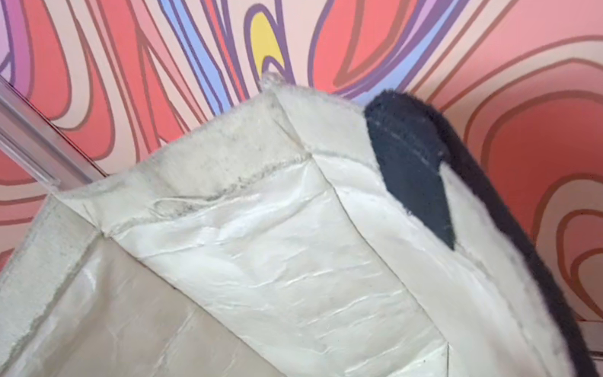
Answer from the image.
Measured from the camera, pixel (339, 122) is 186 millimeters away.
Pixel (528, 149) is at a depth of 270 millimeters.
Weighing pixel (181, 14) against pixel (301, 181) for camera distance, the nearer is pixel (301, 181).
Pixel (375, 271) sits 249 millimeters from the camera.
The range from the camera to pixel (142, 88) is 426 millimeters.
Going straight from pixel (375, 271) to pixel (301, 181) covers 59 millimeters.
Seen from the camera, pixel (121, 206) lies at a depth of 264 millimeters.
